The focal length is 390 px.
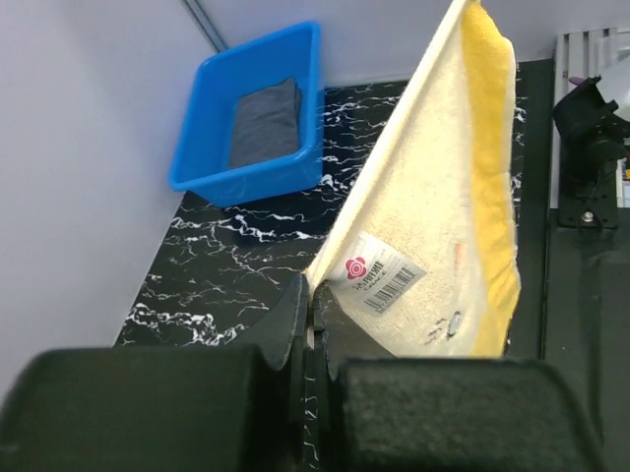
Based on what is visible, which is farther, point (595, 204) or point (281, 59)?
point (281, 59)

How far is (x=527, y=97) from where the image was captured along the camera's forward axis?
681 millimetres

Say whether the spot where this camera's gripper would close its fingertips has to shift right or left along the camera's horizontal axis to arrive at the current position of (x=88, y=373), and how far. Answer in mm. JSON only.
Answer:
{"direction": "left", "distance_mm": 17}

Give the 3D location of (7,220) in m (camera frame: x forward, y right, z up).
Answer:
(0.583, -0.475, 0.029)

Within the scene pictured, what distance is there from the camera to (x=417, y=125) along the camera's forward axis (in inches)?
8.02

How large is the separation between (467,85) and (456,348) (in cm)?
16.6

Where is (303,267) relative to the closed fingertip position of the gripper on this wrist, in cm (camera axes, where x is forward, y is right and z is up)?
(53.5, -2.1, -3.1)

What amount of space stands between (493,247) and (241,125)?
0.777 m

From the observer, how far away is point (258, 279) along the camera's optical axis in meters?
0.707

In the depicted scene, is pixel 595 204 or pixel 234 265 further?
pixel 234 265

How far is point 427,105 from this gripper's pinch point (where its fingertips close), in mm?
123

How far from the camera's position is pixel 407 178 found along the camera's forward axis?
0.669 feet

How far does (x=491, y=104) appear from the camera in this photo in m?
0.226

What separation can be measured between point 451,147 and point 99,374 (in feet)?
0.718

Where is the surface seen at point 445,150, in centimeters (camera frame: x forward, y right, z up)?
(21.6, 7.3, 5.0)

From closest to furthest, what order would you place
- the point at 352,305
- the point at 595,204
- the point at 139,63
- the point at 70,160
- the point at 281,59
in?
the point at 352,305
the point at 595,204
the point at 70,160
the point at 139,63
the point at 281,59

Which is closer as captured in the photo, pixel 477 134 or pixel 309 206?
pixel 477 134

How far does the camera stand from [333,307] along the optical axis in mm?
108

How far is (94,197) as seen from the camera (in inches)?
27.77

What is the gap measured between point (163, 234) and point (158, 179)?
0.402 ft

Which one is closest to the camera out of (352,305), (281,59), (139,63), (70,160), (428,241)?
(352,305)

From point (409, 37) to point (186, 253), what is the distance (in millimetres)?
656

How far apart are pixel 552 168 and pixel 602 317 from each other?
0.779 feet

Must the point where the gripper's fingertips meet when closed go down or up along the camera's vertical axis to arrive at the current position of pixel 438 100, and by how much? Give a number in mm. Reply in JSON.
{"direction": "up", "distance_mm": 95}

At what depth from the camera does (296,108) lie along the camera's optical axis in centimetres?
87.8

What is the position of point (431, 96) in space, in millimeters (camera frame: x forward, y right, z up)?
(206, 62, 77)

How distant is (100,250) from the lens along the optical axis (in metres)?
0.726
